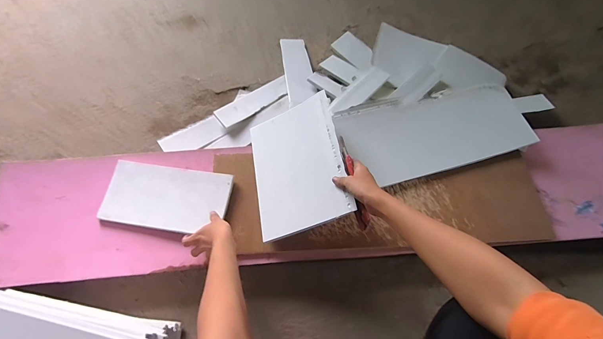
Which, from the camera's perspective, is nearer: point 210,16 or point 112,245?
point 112,245

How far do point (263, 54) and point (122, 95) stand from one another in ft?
1.34

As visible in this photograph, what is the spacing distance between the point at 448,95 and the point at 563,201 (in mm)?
345

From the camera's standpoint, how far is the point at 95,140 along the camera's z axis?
0.78m

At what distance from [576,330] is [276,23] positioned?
0.97m

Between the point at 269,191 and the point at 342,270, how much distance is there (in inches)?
9.01

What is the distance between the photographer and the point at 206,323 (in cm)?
31.7

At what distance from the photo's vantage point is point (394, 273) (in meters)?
0.64

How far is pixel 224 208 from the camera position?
0.62 meters

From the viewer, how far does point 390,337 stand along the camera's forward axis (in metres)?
0.61

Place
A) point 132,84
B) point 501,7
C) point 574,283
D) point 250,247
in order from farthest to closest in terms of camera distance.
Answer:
point 501,7, point 132,84, point 574,283, point 250,247

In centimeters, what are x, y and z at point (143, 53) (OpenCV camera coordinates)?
(-47.4, -34.9, 91.9)

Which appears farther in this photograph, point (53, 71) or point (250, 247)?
point (53, 71)

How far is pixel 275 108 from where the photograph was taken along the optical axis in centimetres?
77.6

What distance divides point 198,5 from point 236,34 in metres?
0.18

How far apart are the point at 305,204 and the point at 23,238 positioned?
587mm

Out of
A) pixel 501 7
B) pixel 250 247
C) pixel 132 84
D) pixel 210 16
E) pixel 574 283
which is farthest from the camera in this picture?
pixel 501 7

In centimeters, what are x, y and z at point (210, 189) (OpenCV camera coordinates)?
(-19.1, 4.3, 64.3)

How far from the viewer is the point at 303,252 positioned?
622 mm

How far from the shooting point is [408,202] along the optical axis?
25.57 inches

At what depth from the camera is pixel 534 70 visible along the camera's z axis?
858mm

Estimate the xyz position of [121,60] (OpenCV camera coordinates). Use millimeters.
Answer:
(-533, -322, 907)
